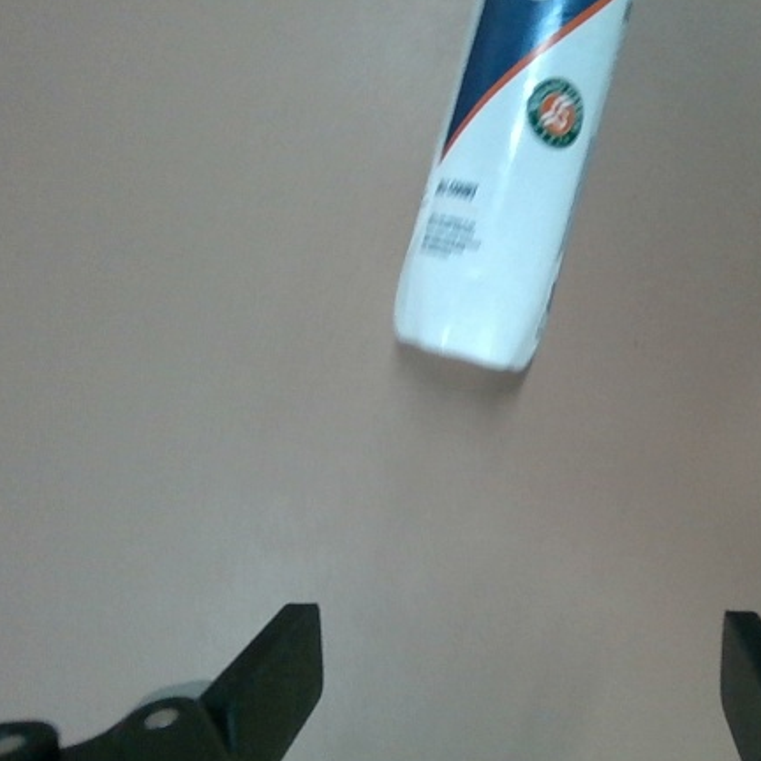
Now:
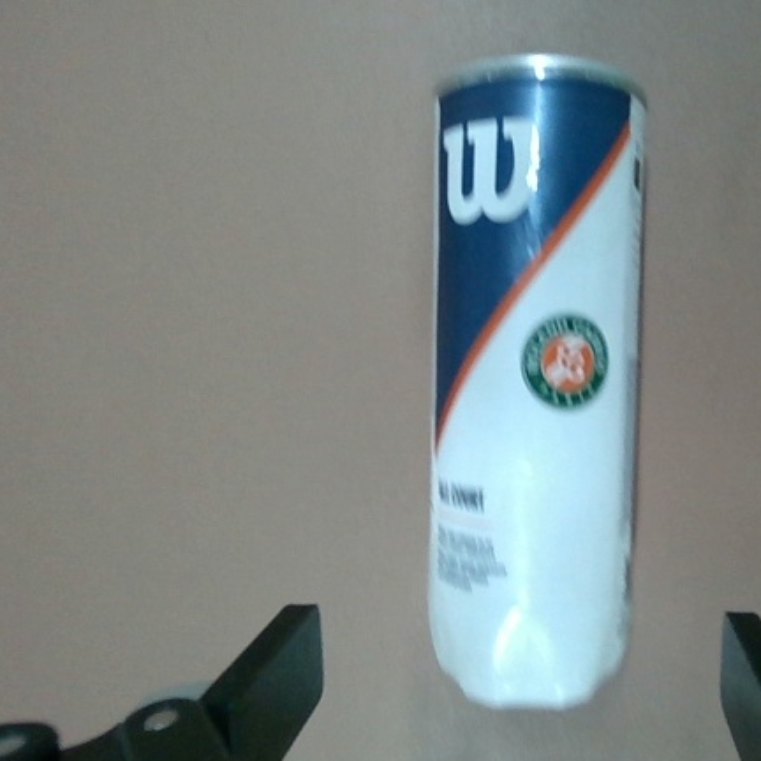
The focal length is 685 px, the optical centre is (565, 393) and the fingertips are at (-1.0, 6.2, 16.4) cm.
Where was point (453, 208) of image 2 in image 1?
out of view
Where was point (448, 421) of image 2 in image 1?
[459, 134]
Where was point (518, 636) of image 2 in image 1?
[473, 300]
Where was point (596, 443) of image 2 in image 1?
[560, 177]
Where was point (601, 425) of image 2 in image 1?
[567, 166]
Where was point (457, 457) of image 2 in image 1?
[460, 160]
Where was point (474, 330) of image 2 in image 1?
[497, 72]
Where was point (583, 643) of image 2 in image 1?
[517, 322]
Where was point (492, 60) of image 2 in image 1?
out of view
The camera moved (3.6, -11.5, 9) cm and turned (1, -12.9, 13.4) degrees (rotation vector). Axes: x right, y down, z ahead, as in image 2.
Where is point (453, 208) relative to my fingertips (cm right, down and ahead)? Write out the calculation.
Match in image 1: out of view, so can't triangulate
Depth: about 22.2 cm
Right of the camera = (x - centre x) * depth / focal length = (453 - 565) * 22.2 / 685 = -3.6 cm
Down from the camera = (y - centre y) * depth / focal length = (208 - 393) * 22.2 / 685 = -6.0 cm
From the fingertips = (right, down, depth) - fingertips = (-3.6, -6.0, 22.2) - (-1.0, 6.2, 16.4) = (-2.6, -12.2, 5.8) cm
Between the fingers? no
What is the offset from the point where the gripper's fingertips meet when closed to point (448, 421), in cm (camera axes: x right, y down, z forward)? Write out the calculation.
Match in image 1: (459, 134)
Lens distortion: small
Without the rotation = (459, 134) rotated by (-1, 12.9, -13.4) degrees = (559, 165)
Disparity in y = 165 - 421 = -256 px
Pixels from centre = 165 - 393 = -228 px
Depth = (focal length * move down - pixels from centre * move ahead) / disparity = (685 * (-11.5) - (-228) * 9) / (-256) = (-7877.5 - (-2052)) / (-256) = -5825.5 / (-256) = 22.8 cm
Right of the camera = (x - centre x) * depth / focal length = (448 - 565) * 22.8 / 685 = -3.9 cm
Down from the camera = (y - centre y) * depth / focal length = (421 - 393) * 22.8 / 685 = 0.9 cm
From the fingertips = (right, down, depth) - fingertips = (-3.9, 0.9, 22.8) - (-1.0, 6.2, 16.4) = (-2.9, -5.3, 6.4) cm
Between the fingers? no
